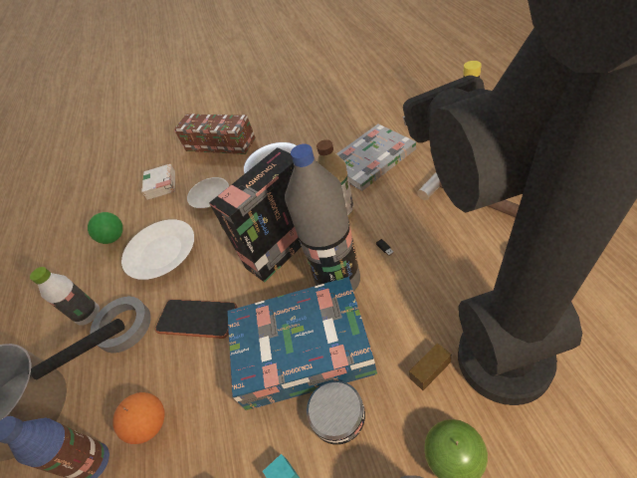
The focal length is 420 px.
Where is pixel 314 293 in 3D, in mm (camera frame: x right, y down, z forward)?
(-8, 93, 719)

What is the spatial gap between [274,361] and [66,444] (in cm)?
30.9

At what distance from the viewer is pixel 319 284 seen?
0.760 metres

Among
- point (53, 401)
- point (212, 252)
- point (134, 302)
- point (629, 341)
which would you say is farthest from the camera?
point (212, 252)

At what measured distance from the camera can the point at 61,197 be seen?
1.161m

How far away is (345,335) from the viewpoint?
2.159ft

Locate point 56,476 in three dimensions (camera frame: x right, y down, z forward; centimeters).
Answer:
(-41.9, 37.9, 67.0)

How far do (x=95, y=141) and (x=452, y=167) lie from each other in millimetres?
1258

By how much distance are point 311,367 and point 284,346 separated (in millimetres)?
59

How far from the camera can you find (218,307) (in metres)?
0.809

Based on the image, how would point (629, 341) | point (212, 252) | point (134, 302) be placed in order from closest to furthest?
point (629, 341) < point (134, 302) < point (212, 252)

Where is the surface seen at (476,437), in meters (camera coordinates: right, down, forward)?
(0.200, 0.252, 0.533)

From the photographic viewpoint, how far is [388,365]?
67.9 centimetres

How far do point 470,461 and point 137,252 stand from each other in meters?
0.776

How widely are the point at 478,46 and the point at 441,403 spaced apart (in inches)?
41.51

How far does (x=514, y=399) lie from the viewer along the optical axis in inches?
23.06

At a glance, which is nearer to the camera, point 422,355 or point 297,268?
point 422,355

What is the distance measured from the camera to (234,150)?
1.122m

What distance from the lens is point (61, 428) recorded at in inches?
23.34

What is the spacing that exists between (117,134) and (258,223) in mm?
830

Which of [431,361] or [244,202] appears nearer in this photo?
[431,361]

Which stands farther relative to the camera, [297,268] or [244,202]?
[297,268]

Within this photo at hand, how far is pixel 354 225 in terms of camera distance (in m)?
0.885
